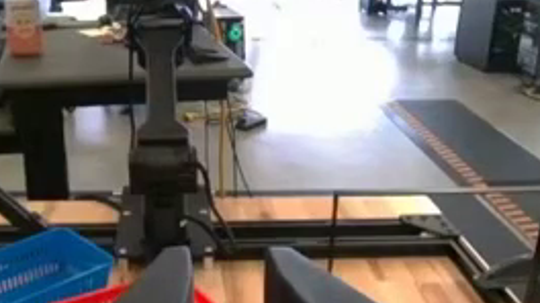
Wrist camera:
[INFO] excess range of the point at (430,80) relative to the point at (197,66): 357.1 centimeters
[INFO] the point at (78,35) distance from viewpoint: 139.3 centimeters
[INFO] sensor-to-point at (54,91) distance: 108.3 centimeters
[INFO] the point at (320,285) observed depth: 9.1 centimeters
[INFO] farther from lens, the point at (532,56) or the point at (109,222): the point at (532,56)
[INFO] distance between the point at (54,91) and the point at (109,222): 32.2 centimeters
